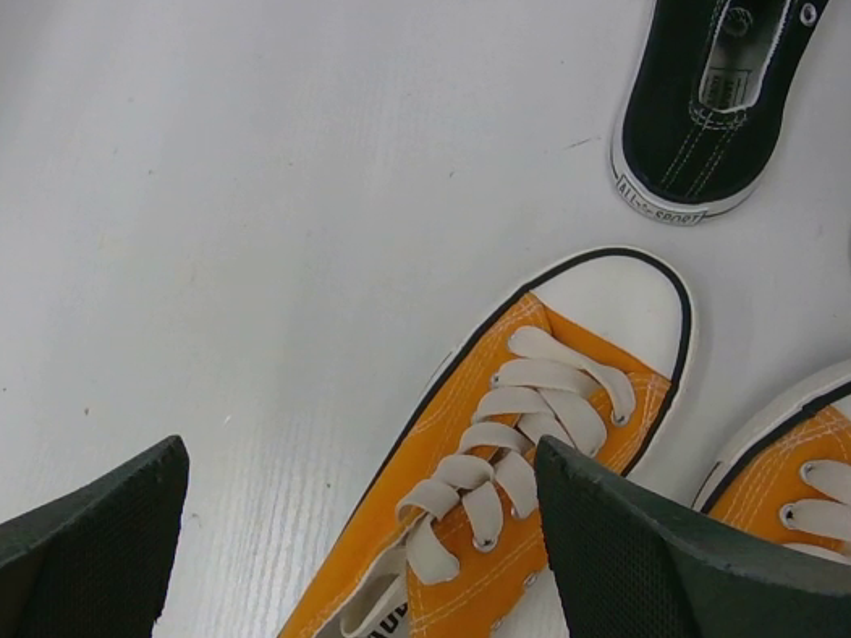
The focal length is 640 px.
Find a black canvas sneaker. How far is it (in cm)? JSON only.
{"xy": [730, 34], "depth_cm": 23.6}
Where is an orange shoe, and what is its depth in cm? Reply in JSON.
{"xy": [580, 361], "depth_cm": 22.8}
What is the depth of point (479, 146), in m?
0.32
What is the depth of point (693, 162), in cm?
23.6
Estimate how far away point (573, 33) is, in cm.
31.9
